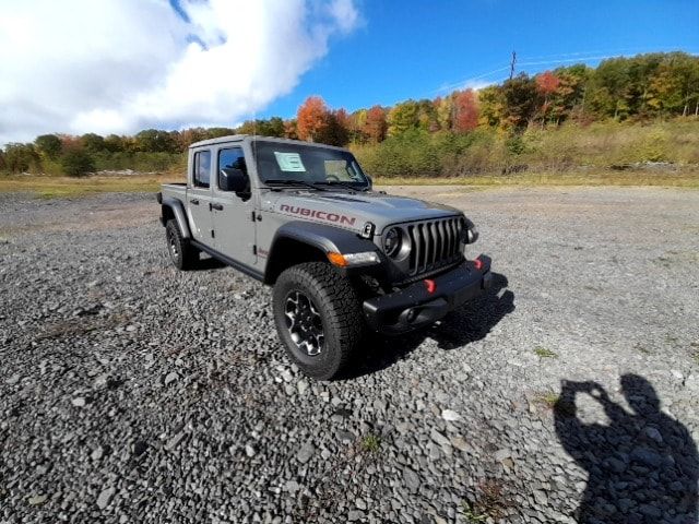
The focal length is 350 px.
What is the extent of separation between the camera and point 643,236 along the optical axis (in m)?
8.16

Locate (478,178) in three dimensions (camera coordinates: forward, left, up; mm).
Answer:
(30906, -11386, 7351)

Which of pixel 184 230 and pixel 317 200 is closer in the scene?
pixel 317 200

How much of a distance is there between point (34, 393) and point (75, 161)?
5716 cm

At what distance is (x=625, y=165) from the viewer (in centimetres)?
2870

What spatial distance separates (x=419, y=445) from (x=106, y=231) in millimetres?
10143

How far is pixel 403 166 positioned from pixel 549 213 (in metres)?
28.0

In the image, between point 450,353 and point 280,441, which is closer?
point 280,441

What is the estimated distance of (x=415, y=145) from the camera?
3841 cm

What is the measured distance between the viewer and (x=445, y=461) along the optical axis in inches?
83.1

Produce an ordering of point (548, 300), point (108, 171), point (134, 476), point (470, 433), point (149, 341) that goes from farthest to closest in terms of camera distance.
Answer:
1. point (108, 171)
2. point (548, 300)
3. point (149, 341)
4. point (470, 433)
5. point (134, 476)

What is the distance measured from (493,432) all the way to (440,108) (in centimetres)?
7684

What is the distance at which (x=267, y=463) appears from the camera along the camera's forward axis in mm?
2074

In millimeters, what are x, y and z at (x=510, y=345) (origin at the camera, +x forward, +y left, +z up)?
(3396, -1558, -808)

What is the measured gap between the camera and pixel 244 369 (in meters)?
2.98

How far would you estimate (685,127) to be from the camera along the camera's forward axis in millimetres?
32156

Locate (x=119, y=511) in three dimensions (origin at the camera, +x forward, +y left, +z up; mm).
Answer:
(1767, 1156, -1255)

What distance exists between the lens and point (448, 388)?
2.77m

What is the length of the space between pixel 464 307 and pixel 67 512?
3.82 metres

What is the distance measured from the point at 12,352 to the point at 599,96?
70.1 m

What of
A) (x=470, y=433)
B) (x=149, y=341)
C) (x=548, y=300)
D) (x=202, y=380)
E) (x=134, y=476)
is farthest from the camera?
(x=548, y=300)

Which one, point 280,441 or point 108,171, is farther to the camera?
point 108,171

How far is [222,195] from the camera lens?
13.5 ft
